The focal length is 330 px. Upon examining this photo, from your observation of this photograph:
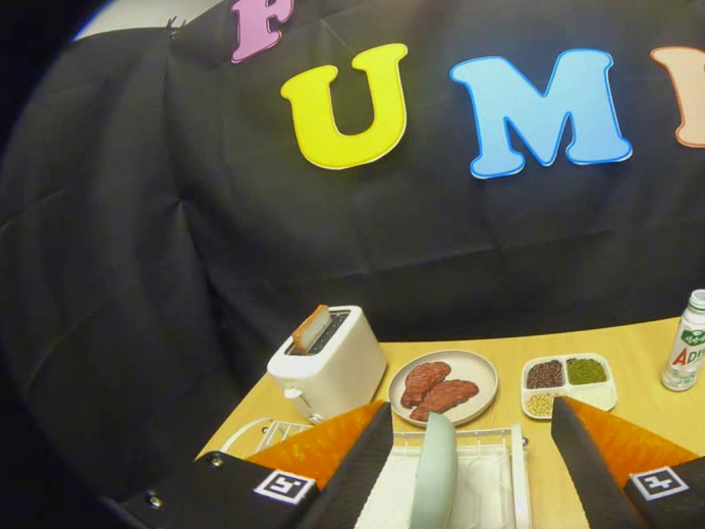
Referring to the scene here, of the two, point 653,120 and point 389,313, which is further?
point 389,313

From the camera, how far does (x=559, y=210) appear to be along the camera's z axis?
0.571m

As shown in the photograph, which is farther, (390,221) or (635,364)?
(390,221)

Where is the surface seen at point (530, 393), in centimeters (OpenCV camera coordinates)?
(26.3, 23.9, 43.3)

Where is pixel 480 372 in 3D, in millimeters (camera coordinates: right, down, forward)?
(216, 224, 535)

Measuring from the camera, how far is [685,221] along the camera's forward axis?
44.6cm

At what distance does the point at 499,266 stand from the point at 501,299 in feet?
0.303

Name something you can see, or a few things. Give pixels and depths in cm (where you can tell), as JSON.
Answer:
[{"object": "white wire dish rack", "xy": [489, 514]}, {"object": "small white bottle", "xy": [690, 341], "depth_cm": 25.9}, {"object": "white toaster", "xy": [329, 370], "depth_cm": 49.1}, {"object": "plate", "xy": [430, 496]}, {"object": "round dish", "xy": [443, 387], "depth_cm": 51.9}, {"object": "white divided tray", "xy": [568, 384], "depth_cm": 41.3}]

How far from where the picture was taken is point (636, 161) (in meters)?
0.459

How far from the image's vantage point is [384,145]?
0.658 metres

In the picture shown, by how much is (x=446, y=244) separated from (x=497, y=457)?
49.4 cm

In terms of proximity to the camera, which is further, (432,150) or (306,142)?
(306,142)

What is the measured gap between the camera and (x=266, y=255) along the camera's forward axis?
86.4cm

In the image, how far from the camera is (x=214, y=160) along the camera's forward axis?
2.681ft

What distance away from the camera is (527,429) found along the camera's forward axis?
0.387m

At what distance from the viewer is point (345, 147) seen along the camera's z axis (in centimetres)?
69.0

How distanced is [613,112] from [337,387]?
77.7 centimetres

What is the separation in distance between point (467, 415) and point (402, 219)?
46.4 centimetres
